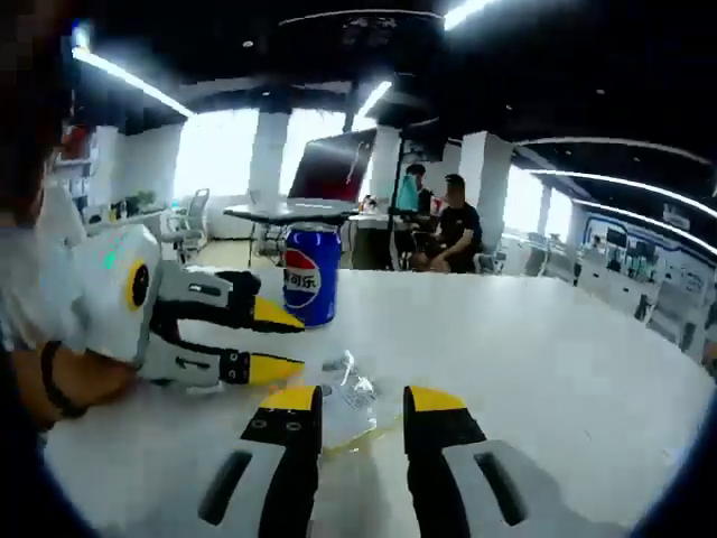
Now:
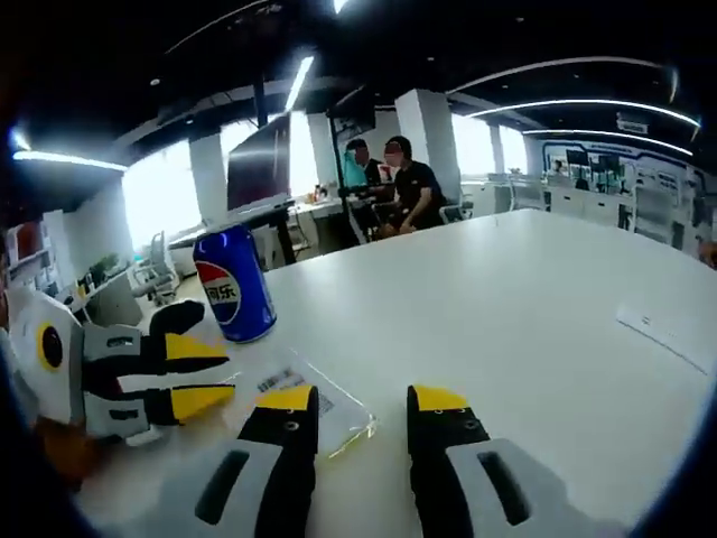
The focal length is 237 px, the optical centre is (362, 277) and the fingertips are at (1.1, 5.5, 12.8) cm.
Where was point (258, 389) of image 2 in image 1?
[321, 370]
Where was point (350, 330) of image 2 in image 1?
[387, 342]
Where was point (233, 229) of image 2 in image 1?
[329, 233]
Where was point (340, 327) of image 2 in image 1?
[381, 338]
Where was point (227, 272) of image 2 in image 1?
[316, 267]
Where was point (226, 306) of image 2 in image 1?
[303, 294]
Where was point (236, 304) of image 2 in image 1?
[313, 294]
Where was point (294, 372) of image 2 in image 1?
[346, 364]
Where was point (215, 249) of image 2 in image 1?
[308, 244]
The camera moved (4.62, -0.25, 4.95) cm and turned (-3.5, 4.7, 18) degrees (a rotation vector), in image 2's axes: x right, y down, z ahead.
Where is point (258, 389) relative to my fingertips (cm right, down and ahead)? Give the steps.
In image 1: (321, 370)
Lens distortion: too large to triangulate
Estimated depth ≈ 14.3 cm
Right of the camera ≈ -7.4 cm
Down from the camera ≈ 8.0 cm
Offset = (right, down, depth) - fingertips = (-7.4, 8.0, 14.3) - (1.1, 5.5, 12.8) = (-8.5, 2.5, 1.5) cm
Between the fingers? no
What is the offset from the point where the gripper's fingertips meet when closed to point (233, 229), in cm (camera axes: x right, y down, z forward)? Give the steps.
In image 1: (329, 233)
Lens distortion: too large to triangulate
Estimated depth ≈ 18.3 cm
Right of the camera ≈ -11.3 cm
Down from the camera ≈ -4.2 cm
Offset = (right, down, depth) - fingertips = (-11.3, -4.2, 18.3) - (1.1, 5.5, 12.8) = (-12.4, -9.7, 5.5) cm
Between the fingers? no
